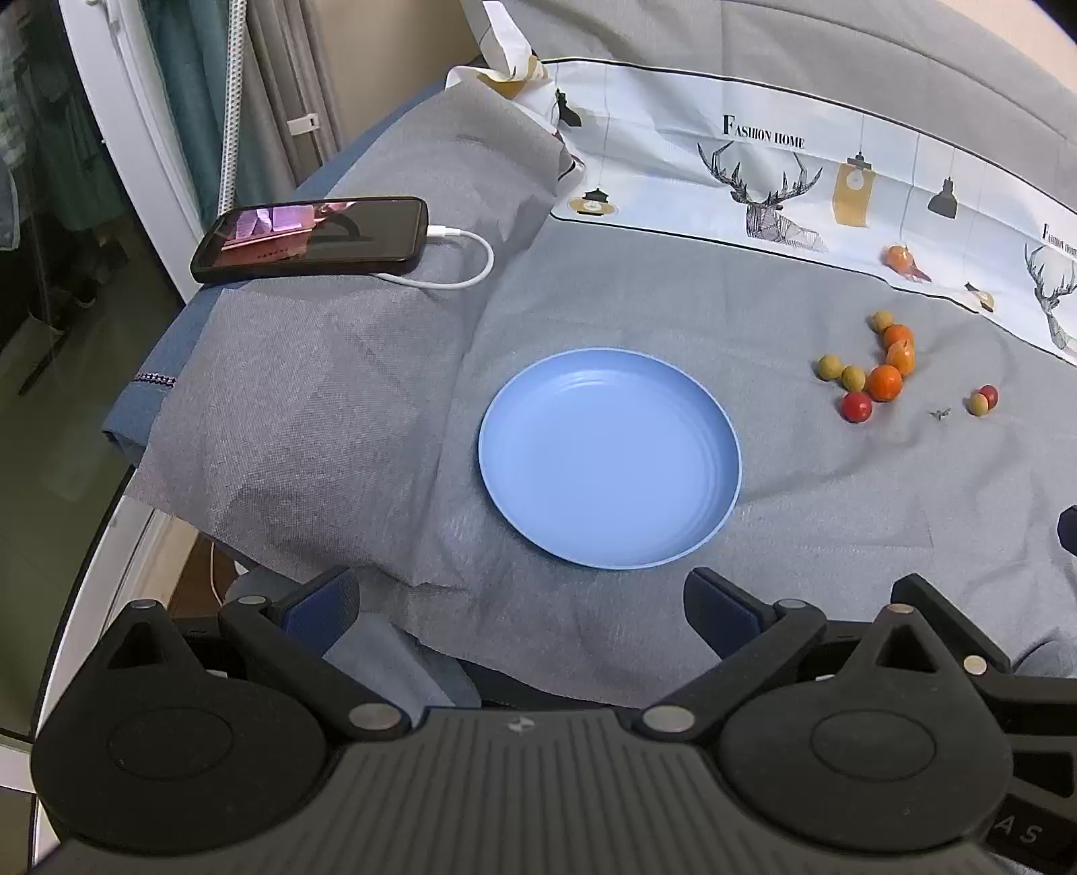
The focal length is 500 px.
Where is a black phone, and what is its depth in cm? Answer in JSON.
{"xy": [311, 237], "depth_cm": 28.4}
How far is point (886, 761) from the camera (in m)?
0.041
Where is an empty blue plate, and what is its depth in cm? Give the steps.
Position in the image: (609, 457)
Edges: (487, 408), (732, 510)
Span in the image = √((732 - 487)² + (510 - 408)²) = 265 px
True span ≈ 19.7 cm
Distance = focal length × true span / span in the image = 500 × 19.7 / 265 = 37.2 cm
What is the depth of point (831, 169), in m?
0.524
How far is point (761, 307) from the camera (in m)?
0.482
